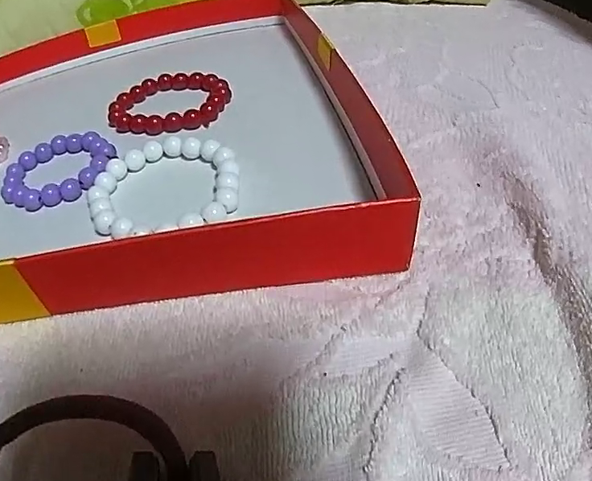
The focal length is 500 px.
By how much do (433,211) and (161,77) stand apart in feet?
0.550

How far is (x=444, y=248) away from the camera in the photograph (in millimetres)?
175

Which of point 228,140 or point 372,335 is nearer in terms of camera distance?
point 372,335

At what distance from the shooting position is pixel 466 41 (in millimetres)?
344

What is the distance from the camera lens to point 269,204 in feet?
0.616

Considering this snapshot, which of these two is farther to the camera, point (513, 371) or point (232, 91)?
point (232, 91)

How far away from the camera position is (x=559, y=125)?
0.817 ft

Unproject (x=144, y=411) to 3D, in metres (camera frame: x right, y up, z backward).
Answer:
(-0.041, -0.047, -0.126)

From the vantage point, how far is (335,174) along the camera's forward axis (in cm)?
20.1

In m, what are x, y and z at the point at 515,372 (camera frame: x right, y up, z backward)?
(0.067, -0.035, -0.134)

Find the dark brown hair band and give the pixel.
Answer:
(31,478)

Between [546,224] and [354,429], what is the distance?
0.118 m

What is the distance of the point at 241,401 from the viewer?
5.08 inches

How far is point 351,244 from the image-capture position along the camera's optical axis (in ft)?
0.499

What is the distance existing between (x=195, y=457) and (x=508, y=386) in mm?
91

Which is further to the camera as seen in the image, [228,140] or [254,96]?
[254,96]

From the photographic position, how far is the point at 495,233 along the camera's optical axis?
182mm

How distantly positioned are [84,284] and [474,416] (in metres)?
0.124
